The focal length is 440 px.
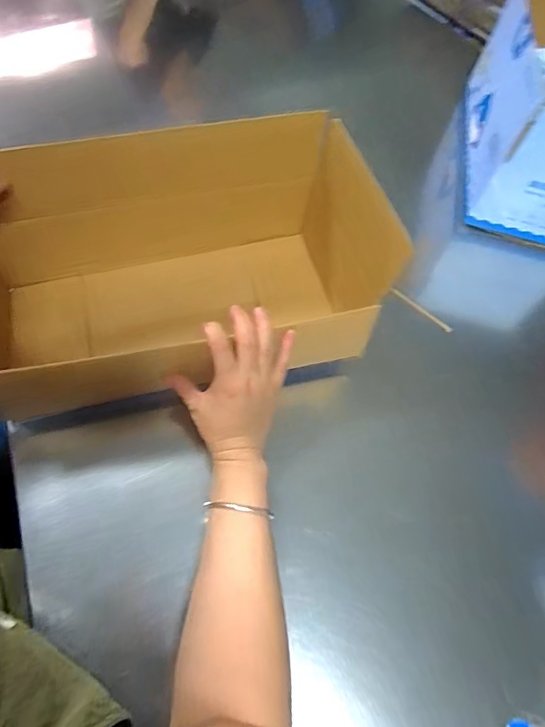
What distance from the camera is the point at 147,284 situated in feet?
1.937

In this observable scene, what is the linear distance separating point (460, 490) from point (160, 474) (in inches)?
13.25

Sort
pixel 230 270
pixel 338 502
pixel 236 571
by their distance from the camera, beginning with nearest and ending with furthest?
pixel 236 571 → pixel 338 502 → pixel 230 270

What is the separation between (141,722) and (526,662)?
13.45 inches

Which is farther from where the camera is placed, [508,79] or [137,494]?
[508,79]

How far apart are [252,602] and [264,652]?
0.032 metres

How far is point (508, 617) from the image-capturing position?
47.5 centimetres

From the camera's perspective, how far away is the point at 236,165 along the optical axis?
1.570 feet

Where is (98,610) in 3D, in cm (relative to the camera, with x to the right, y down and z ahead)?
(-16.0, 21.9, 42.8)

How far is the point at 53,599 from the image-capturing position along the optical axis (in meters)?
0.426

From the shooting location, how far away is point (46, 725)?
23.1 cm

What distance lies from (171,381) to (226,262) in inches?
8.88

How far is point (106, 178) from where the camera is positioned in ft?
1.468

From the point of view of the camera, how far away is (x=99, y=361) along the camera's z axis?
1.336ft

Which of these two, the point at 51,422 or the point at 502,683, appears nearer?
the point at 502,683

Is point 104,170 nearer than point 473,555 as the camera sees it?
Yes

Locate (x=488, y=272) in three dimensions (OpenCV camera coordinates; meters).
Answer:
(0.391, -0.172, 0.805)

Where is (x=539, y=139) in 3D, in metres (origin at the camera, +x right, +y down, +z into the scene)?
(0.355, -0.300, 0.565)

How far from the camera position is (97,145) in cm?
40.6

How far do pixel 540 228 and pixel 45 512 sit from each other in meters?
0.773

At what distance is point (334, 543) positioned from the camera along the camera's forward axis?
494 millimetres

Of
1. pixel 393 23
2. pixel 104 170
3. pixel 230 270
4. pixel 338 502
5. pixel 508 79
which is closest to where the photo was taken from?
pixel 104 170

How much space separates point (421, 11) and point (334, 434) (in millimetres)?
1418
